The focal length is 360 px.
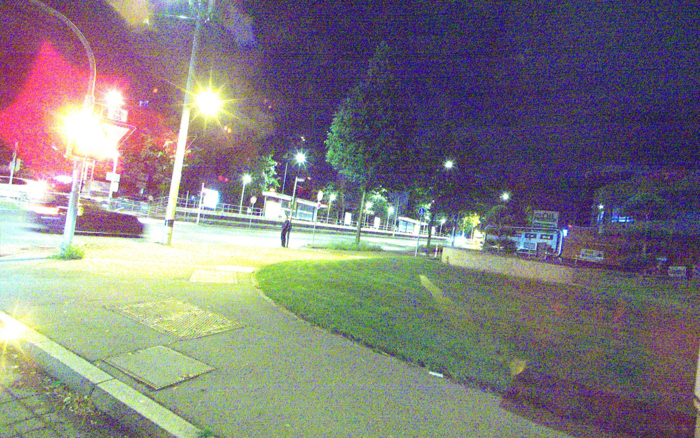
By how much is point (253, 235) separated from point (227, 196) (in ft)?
138

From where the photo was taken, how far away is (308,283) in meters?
7.30

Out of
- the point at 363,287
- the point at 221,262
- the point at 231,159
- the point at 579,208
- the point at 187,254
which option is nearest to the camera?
the point at 363,287

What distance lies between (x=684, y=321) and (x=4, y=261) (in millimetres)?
12435

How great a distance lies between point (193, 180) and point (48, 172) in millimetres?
26901

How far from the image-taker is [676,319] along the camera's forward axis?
224 inches

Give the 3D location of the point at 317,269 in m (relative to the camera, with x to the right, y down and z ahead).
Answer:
(-0.85, 0.97, 8.92)

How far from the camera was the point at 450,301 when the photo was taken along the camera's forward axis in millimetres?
5890

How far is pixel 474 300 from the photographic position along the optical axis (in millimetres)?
5925

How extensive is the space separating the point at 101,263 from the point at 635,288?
41.7 feet

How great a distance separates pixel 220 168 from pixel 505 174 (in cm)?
4897

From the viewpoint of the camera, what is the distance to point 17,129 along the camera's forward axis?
40816 mm

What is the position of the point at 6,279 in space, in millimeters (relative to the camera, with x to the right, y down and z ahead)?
(-40021, 5625, 41738)

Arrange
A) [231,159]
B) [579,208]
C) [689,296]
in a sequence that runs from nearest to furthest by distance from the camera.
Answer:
[689,296], [579,208], [231,159]

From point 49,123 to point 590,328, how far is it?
183ft

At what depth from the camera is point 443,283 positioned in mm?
6665

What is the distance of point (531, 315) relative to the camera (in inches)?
213

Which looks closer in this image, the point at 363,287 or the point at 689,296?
the point at 363,287

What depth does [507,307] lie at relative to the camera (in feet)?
18.5

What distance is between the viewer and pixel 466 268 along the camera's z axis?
8182 millimetres

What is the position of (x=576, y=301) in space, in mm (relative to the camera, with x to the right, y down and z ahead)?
(3777, 1166, 6031)

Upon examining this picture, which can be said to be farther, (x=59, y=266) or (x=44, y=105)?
(x=44, y=105)

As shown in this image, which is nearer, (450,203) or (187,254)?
(187,254)
